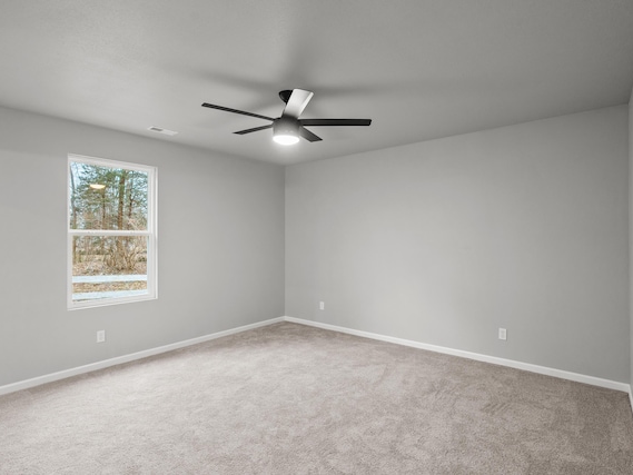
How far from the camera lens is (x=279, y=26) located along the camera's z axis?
2.15 meters

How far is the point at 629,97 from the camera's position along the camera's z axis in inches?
127

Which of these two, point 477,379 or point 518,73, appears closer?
point 518,73

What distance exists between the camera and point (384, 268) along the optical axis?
5.09 metres

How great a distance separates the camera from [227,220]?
5.34 metres

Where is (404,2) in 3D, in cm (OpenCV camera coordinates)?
(44, -117, 193)

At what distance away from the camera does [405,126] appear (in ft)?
13.3

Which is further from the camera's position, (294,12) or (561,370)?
(561,370)

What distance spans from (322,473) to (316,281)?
12.1ft

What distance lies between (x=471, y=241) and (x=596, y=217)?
45.8 inches

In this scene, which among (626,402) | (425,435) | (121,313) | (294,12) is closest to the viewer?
(294,12)

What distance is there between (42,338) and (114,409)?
1.22m

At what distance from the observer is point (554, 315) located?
380cm

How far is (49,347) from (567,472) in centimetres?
424

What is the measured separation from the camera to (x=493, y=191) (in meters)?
4.19

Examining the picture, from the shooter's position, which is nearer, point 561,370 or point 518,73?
point 518,73

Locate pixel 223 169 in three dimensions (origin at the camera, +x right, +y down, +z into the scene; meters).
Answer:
(-1.29, -0.94, 5.26)

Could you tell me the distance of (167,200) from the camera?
15.1ft

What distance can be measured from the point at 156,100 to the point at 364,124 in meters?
1.80

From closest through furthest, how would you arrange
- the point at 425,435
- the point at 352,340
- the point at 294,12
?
the point at 294,12 < the point at 425,435 < the point at 352,340

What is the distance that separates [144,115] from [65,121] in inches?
33.1

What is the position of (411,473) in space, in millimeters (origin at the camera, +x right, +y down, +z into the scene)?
(545, 1364, 2235)

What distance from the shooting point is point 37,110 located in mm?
3456
